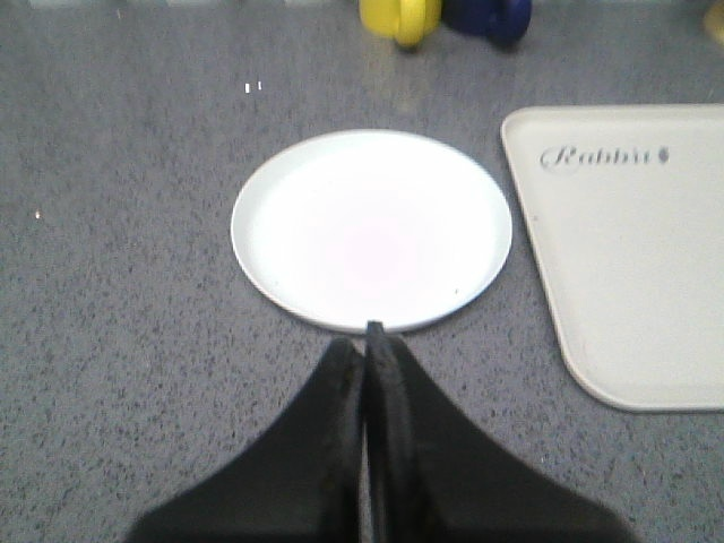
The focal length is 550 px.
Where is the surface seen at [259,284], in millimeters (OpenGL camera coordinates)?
(-62, -23, -331)

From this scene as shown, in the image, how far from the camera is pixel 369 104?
0.491m

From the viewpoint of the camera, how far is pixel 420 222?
387mm

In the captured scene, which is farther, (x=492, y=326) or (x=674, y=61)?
(x=674, y=61)

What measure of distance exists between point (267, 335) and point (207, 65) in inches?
12.89

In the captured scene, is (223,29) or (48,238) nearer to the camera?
(48,238)

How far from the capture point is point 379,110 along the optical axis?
485mm

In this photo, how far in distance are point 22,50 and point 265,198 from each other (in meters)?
0.376

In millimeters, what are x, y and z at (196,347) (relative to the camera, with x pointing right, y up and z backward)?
(-97, -59, -325)

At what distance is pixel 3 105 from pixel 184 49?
0.566 ft

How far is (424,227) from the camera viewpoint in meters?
0.383

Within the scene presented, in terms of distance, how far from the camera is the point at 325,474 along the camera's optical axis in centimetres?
6.7

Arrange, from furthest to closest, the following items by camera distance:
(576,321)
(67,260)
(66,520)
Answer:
(67,260) → (576,321) → (66,520)

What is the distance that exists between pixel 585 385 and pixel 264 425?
170 millimetres

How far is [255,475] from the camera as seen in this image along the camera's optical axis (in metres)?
0.067

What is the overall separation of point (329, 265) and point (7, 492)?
0.207 m

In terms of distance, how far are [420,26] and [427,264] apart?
10.58 inches

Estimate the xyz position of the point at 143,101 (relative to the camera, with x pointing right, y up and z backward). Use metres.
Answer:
(-0.198, 0.131, -0.503)

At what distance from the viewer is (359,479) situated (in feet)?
0.315

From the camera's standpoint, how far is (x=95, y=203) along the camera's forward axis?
0.412 metres

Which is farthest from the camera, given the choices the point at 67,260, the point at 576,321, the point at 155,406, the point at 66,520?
the point at 67,260

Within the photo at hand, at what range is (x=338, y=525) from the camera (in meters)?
0.065

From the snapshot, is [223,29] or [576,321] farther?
[223,29]
